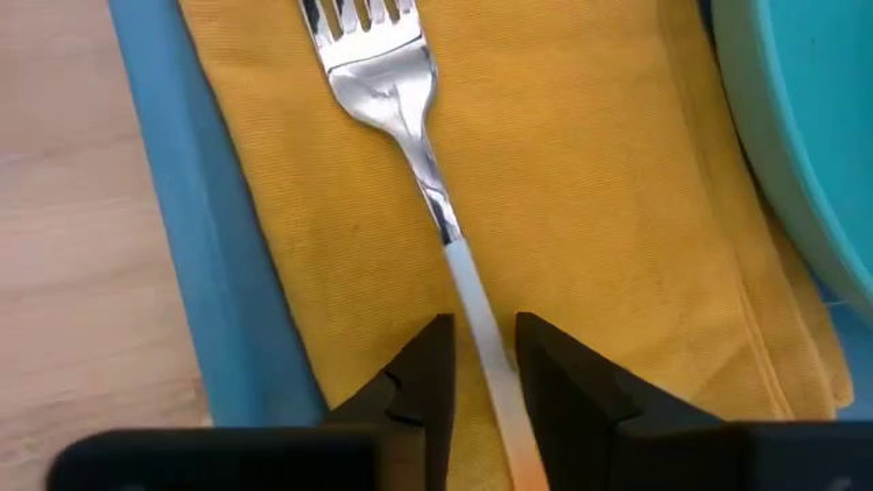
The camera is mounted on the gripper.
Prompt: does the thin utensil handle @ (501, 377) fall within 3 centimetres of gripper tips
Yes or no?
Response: Yes

